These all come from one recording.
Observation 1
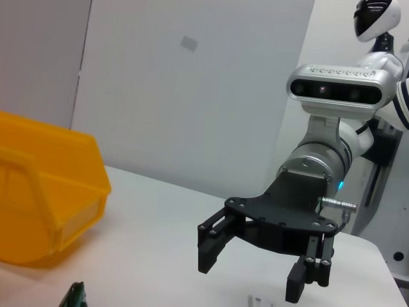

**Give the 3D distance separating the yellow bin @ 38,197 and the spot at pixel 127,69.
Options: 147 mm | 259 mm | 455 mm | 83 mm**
455 mm

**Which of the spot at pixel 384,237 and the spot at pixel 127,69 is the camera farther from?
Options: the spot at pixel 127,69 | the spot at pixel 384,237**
the spot at pixel 384,237

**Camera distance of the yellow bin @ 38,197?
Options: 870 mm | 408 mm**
408 mm

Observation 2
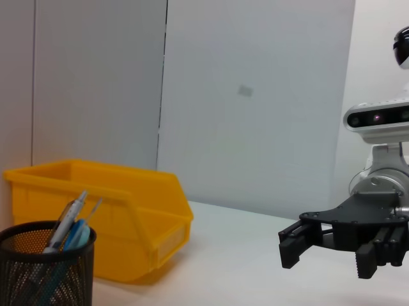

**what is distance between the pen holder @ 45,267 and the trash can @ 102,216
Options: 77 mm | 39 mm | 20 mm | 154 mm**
154 mm

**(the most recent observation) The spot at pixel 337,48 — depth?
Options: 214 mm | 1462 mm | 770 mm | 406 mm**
770 mm

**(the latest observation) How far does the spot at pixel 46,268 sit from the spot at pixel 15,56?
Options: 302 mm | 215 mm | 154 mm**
302 mm

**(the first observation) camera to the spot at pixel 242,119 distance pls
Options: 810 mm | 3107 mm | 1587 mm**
810 mm

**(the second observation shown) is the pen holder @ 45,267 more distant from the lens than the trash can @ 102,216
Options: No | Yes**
No

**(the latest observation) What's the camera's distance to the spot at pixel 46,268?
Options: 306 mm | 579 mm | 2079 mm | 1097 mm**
306 mm

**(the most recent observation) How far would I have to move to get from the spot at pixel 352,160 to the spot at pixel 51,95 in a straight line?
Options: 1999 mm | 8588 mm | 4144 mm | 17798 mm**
1999 mm

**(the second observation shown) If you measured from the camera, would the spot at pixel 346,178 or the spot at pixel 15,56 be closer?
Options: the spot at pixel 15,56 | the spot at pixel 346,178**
the spot at pixel 15,56

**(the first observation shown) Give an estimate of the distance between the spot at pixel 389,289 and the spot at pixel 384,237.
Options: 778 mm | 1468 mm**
1468 mm

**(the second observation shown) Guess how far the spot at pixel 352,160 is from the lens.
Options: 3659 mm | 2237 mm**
2237 mm

